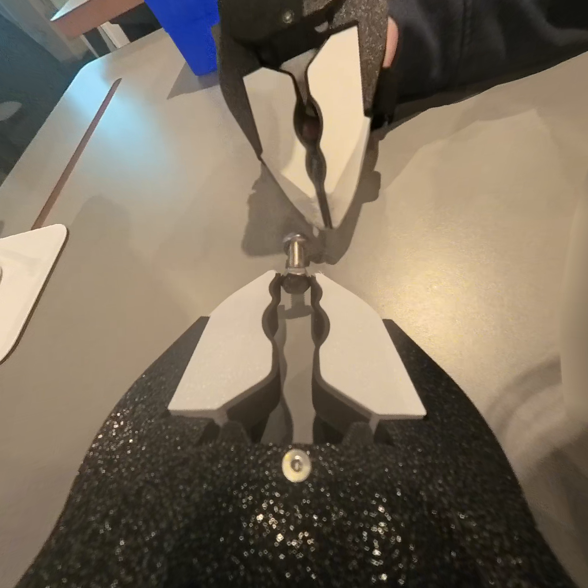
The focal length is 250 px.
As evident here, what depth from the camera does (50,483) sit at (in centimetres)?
16.3

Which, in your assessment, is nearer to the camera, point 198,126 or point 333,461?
point 333,461

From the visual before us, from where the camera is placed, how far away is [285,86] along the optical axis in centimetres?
13.3

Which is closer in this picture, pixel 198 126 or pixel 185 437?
pixel 185 437

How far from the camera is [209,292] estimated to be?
0.190 meters

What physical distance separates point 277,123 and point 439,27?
0.457 feet

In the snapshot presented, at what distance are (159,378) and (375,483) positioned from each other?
0.061m

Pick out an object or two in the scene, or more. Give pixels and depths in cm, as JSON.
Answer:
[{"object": "silver bolt", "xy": [294, 254], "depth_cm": 14.6}, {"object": "hex nut", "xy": [295, 272], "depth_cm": 13.3}, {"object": "grey table", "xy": [143, 286], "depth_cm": 21.3}, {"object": "white board", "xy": [28, 273], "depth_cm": 26.8}, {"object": "blue bin", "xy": [194, 35], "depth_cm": 30.4}]

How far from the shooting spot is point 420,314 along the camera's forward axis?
0.139m

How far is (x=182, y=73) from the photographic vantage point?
375 mm

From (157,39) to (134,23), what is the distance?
162 mm

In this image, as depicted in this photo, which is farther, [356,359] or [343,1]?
[343,1]

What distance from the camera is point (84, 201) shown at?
0.996ft

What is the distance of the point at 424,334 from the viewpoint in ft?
0.440

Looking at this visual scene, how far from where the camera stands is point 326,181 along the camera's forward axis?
0.134 metres

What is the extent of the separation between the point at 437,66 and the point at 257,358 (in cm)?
24.2

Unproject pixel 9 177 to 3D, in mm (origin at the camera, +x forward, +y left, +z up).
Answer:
(411, 474, 195)

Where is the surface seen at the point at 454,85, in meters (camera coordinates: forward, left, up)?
(0.194, -0.126, 0.164)
